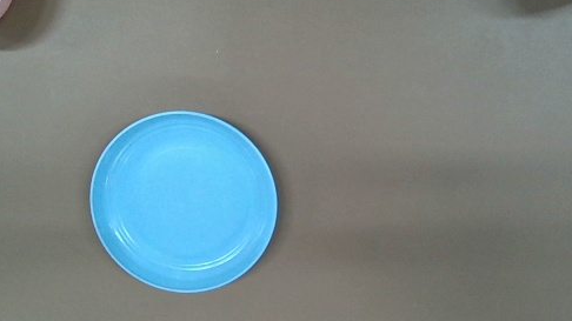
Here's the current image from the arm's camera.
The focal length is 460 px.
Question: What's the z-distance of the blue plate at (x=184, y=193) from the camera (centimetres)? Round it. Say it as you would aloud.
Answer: Fifty centimetres.

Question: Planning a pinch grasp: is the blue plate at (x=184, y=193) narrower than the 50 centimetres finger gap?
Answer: Yes.

